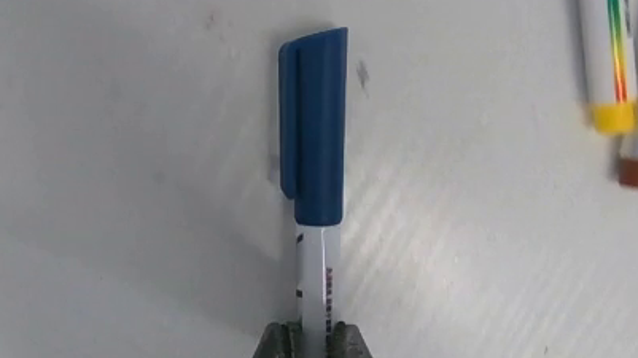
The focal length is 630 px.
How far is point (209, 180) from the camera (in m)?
0.139
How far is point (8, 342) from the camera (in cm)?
13.9
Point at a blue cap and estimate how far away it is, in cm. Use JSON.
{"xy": [315, 128], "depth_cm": 13.1}
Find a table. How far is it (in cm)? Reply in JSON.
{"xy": [2, 115], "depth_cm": 12.7}
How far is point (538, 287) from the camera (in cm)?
16.4
